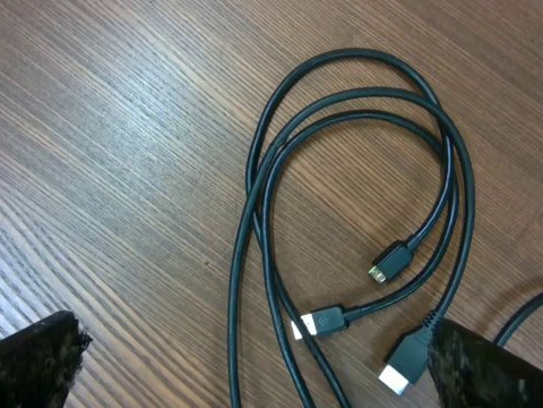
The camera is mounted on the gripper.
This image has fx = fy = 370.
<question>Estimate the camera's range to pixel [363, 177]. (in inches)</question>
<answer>9.0 in.</answer>
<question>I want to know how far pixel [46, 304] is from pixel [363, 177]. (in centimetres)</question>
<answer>20.4 cm.</answer>
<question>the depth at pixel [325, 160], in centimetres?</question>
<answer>22.8 cm.</answer>
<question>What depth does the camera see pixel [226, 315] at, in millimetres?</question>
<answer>217 mm.</answer>
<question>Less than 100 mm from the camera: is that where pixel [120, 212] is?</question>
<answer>No.</answer>
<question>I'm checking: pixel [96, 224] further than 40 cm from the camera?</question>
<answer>No.</answer>
